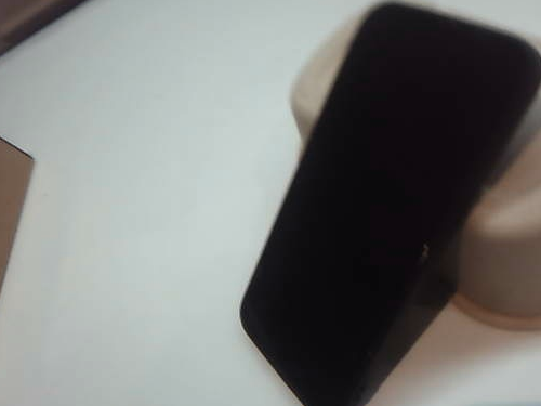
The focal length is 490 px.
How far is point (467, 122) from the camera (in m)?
0.158
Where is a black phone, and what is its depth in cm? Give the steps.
Pixel: (433, 90)
Edge pixels: (300, 400), (463, 21)
Size in the image = √((463 - 300)² + (400 - 21)²) = 413 px
Physical size ≈ 15.1 cm
Distance from the camera = focal length · physical size / size in the image = 490 · 15.1 / 413 = 17.9 cm
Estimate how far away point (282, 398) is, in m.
0.230
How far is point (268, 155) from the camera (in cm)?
30.6
